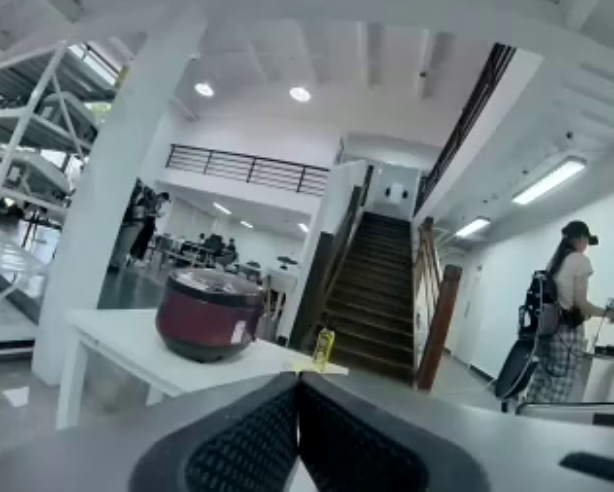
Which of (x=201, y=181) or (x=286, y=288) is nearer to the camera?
(x=286, y=288)

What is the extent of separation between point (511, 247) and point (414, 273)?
1599mm

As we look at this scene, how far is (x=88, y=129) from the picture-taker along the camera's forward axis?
1507 millimetres

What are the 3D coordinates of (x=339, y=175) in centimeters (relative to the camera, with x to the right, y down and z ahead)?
(39.0, -84.1, 345.9)

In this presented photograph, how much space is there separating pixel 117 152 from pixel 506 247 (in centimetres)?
521.5

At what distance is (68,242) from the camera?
1.407 metres

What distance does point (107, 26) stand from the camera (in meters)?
1.873

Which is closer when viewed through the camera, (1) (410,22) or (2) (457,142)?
(1) (410,22)

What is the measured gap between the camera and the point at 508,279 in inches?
157.20

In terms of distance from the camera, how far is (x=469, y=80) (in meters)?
6.006

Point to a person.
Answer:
(564, 308)

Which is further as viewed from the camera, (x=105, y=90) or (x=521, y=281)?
(x=521, y=281)

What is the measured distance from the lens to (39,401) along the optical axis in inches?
46.53

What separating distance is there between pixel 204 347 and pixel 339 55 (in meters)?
7.708

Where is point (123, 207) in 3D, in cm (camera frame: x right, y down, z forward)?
(-115.9, -23.7, 165.2)

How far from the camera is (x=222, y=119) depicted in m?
8.196

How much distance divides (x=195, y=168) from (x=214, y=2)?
7.031 meters

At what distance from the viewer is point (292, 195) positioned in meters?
7.526
